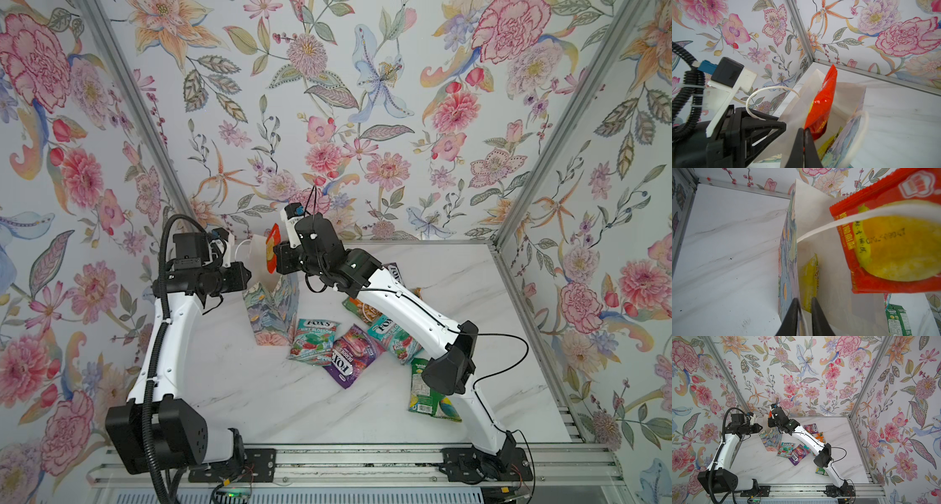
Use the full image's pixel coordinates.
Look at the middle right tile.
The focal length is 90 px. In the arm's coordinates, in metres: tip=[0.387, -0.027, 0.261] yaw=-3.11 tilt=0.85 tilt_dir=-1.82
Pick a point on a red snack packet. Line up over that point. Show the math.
Red snack packet: pixel (890, 240)
Spot straight below the gripper: (781, 291)
Error right in the picture ≈ 0.050 m
Error up in the picture ≈ 0.045 m
Picture right, in the arm's axes = (cos(yaw), sin(yaw)) = (cos(-3.11), sin(-3.11)) = (-1.000, -0.032)
Picture up, in the arm's axes = (-sin(yaw), cos(yaw)) = (0.032, -1.000)
Move = error right × picture right + error up × picture up = 0.050 × (-1.000, -0.032) + 0.045 × (0.032, -1.000) = (-0.049, -0.047) m
Goal = tip + move = (0.387, -0.027) + (-0.049, -0.047) = (0.338, -0.074) m
Distance to move = √((-0.049)² + (-0.047)²) = 0.068 m
Lined up before moving (within 0.02 m)? 0.068 ≥ 0.02, so no
